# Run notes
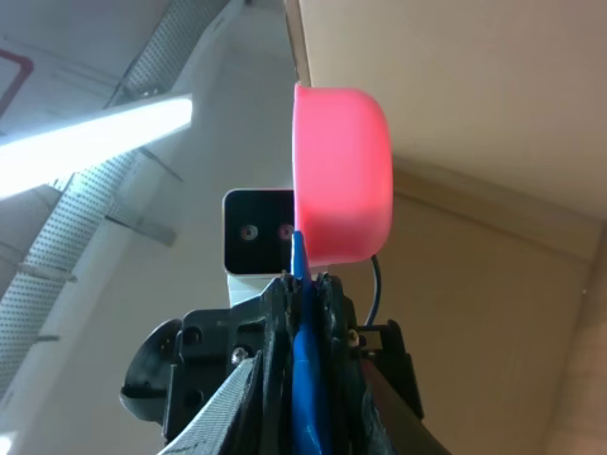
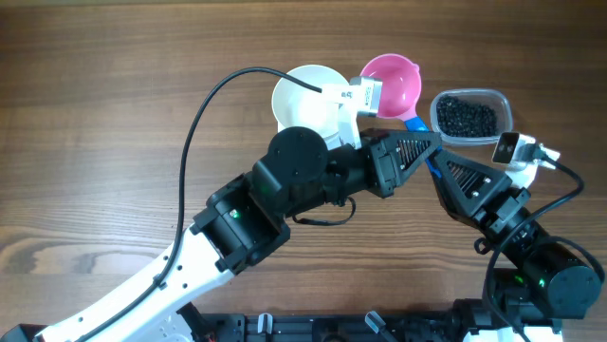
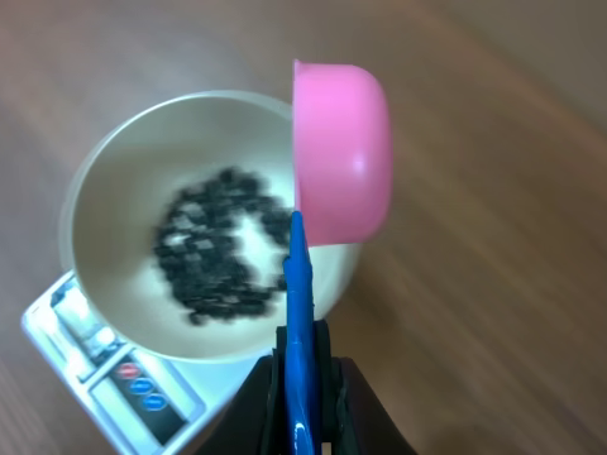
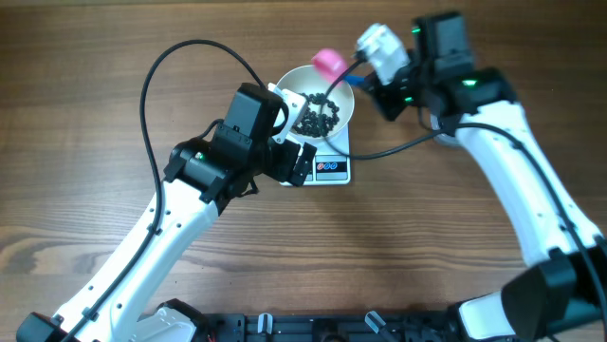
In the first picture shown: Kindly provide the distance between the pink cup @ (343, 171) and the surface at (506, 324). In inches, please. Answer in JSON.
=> {"result_in": 36.7}
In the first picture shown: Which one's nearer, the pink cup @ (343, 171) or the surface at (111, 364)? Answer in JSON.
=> {"result": "pink cup @ (343, 171)"}
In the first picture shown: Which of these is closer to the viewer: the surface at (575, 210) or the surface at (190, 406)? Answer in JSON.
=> {"result": "surface at (190, 406)"}
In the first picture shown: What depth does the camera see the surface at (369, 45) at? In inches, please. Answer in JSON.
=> {"result_in": 30.6}
